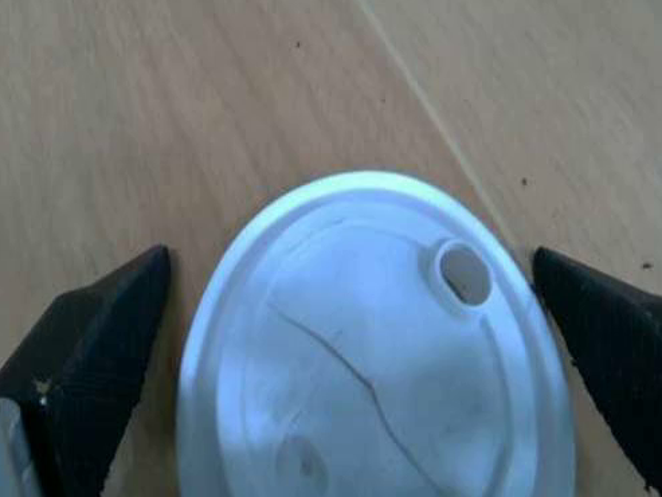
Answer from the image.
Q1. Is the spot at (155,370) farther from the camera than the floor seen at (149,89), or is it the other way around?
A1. The floor seen at (149,89)

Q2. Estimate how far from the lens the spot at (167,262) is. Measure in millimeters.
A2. Roughly 119 mm

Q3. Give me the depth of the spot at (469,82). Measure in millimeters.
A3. Roughly 160 mm

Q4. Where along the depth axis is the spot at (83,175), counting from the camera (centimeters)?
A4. Roughly 15.0 cm

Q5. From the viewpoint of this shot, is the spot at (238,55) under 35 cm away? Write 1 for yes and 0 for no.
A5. 1

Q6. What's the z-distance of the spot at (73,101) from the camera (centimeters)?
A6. Roughly 16.0 cm

